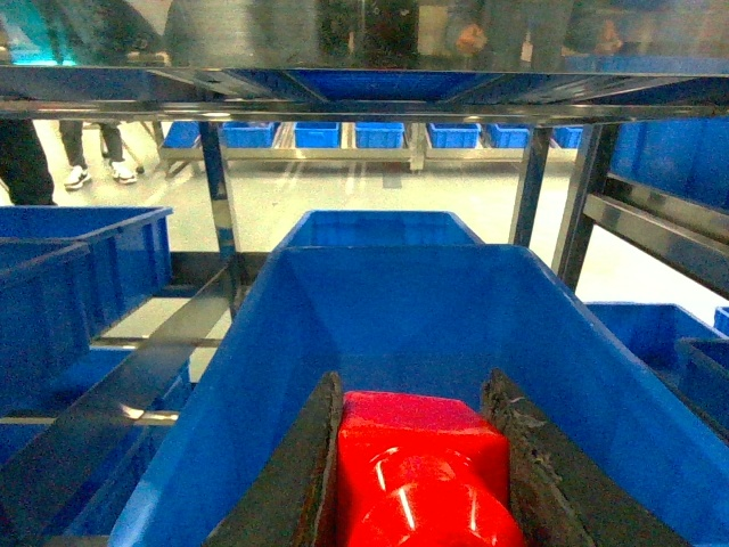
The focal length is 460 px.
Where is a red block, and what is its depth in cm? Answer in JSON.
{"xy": [422, 474], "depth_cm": 7.3}
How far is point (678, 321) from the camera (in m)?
1.222
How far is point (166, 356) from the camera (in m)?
0.690
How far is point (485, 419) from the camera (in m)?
0.090
